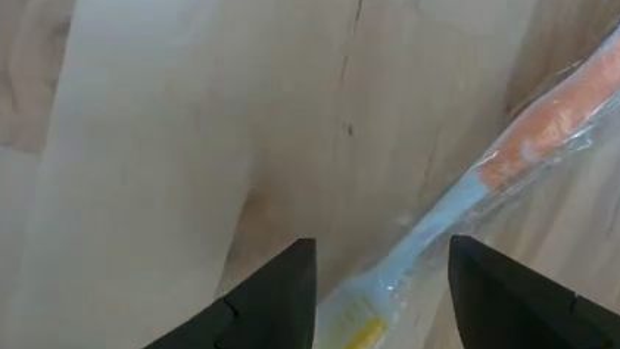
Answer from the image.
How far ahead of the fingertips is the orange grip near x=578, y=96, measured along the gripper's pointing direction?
1.5cm
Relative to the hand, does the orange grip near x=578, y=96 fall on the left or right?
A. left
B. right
B
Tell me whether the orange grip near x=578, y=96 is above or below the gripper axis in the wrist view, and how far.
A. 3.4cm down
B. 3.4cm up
B
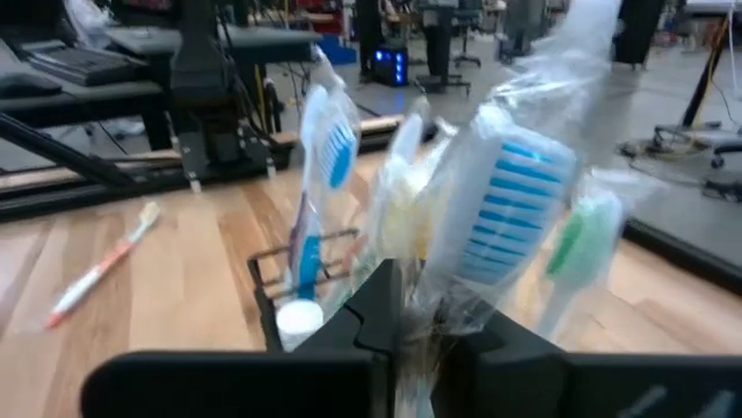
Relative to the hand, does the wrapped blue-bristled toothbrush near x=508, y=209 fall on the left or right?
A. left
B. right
B
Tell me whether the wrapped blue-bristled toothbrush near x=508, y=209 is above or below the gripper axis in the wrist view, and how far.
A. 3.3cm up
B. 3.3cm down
A
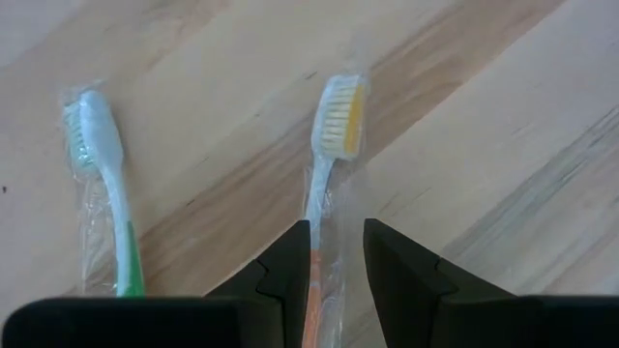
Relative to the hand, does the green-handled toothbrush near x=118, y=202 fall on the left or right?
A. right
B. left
B
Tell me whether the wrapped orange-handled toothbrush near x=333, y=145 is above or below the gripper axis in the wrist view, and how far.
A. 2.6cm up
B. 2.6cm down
A
